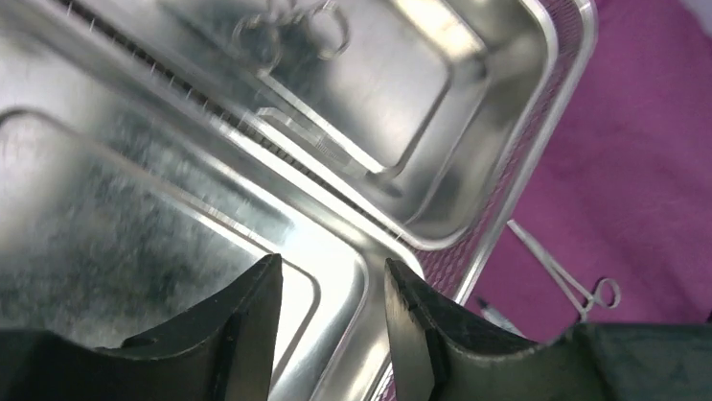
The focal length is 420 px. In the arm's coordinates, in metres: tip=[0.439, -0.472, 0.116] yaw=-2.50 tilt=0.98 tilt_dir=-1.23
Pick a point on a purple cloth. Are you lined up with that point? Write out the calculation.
Purple cloth: at (630, 207)
Spot straight below the gripper: (273, 253)
Error right in the picture ≈ 0.314 m
Error up in the picture ≈ 0.031 m
Picture right, in the arm's axes = (cos(yaw), sin(yaw)) = (cos(-2.50), sin(-2.50)) = (-0.801, -0.598)
Picture up, in the arm's axes = (-sin(yaw), cos(yaw)) = (0.598, -0.801)
Move = error right × picture right + error up × picture up = 0.314 × (-0.801, -0.598) + 0.031 × (0.598, -0.801) = (-0.233, -0.213) m
New position = tip + move = (0.439, -0.472) + (-0.233, -0.213) = (0.206, -0.685) m
Length of the move = √((-0.233)² + (-0.213)²) = 0.316 m
Lined up (within 0.02 m)? 0.316 ≥ 0.02, so no
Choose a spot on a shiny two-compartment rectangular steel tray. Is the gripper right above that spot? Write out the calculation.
Shiny two-compartment rectangular steel tray: at (142, 163)
Spot straight below the gripper: (273, 253)
Error right in the picture ≈ -0.065 m
Error up in the picture ≈ 0.045 m
Picture right, in the arm's axes = (cos(yaw), sin(yaw)) = (cos(-2.50), sin(-2.50)) = (-0.801, -0.598)
Picture up, in the arm's axes = (-sin(yaw), cos(yaw)) = (0.598, -0.801)
Move = error right × picture right + error up × picture up = -0.065 × (-0.801, -0.598) + 0.045 × (0.598, -0.801) = (0.079, 0.003) m
New position = tip + move = (0.439, -0.472) + (0.079, 0.003) = (0.518, -0.469) m
Length of the move = √(0.079² + 0.003²) = 0.079 m
Lined up (within 0.02 m)? 0.079 ≥ 0.02, so no
